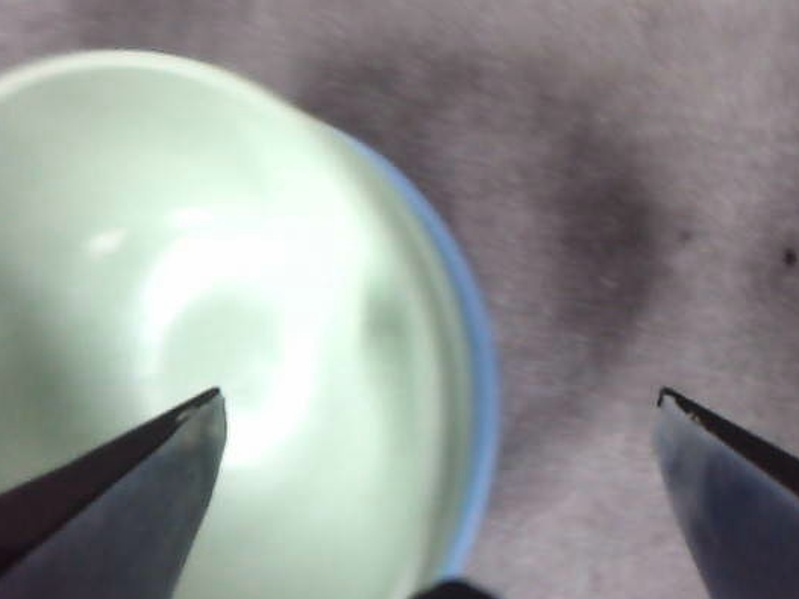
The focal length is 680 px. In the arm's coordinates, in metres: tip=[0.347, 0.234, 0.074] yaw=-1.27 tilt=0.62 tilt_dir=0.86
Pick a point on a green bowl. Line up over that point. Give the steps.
Green bowl: pixel (129, 261)
Where the gripper would land: (460, 403)
Error right in the picture ≈ -0.096 m
Error up in the picture ≈ 0.036 m
Picture right, in the arm's axes = (cos(yaw), sin(yaw)) = (cos(-1.27), sin(-1.27)) = (0.296, -0.955)
Picture up, in the arm's axes = (-sin(yaw), cos(yaw)) = (0.955, 0.296)
Move = error right * picture right + error up * picture up = -0.096 * (0.296, -0.955) + 0.036 * (0.955, 0.296) = (0.006, 0.102) m
Goal = tip + move = (0.347, 0.234) + (0.006, 0.102) = (0.353, 0.336) m
Distance to move = sqrt(0.006^2 + 0.102^2) = 0.102 m
Lined up already (within 0.02 m)? 0.102 >= 0.02, so no
